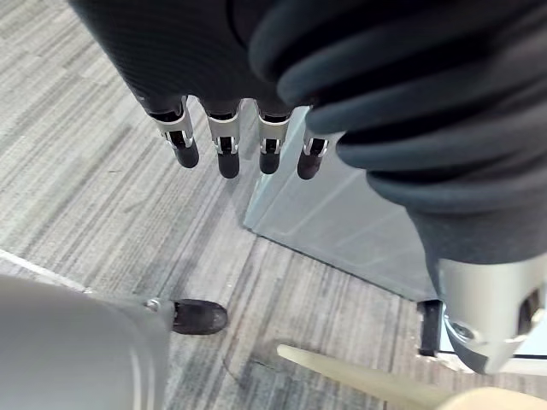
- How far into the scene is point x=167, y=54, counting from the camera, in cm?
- 6.4 centimetres.
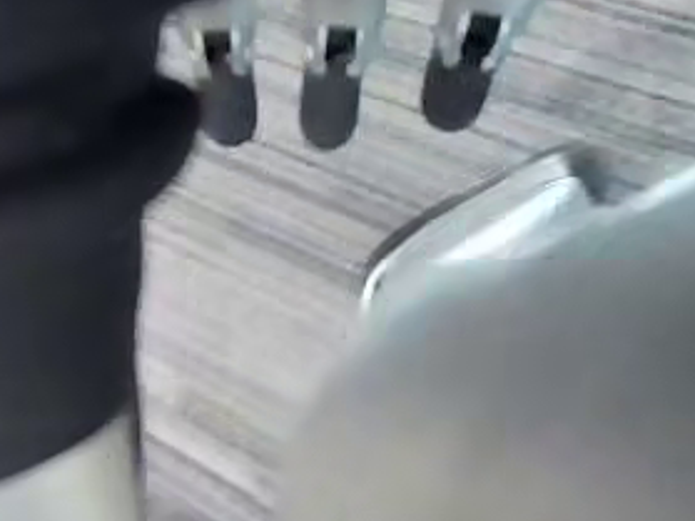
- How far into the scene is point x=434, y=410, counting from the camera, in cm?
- 10.0 centimetres.
